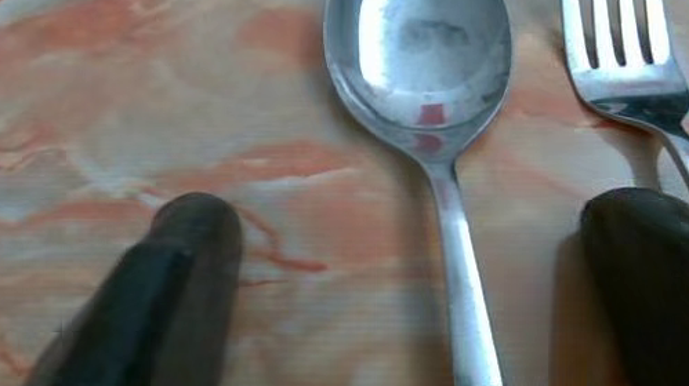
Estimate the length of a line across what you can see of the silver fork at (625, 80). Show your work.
True size ≈ 2.3 cm
Edges: (579, 94), (676, 66)
Apparent size = √((676 − 579)² + (94 − 66)²) = 101 px
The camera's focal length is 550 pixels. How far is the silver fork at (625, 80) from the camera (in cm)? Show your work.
Depth = focal length × true size ÷ apparent size = 550 × 2.3 ÷ 101 = 12.5 cm
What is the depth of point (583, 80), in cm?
12.3
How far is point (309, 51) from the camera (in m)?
0.136
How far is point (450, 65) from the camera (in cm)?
11.4
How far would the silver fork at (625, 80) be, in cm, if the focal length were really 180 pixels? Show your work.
Depth = focal length × true size ÷ apparent size = 180 × 2.3 ÷ 101 = 4.1 cm
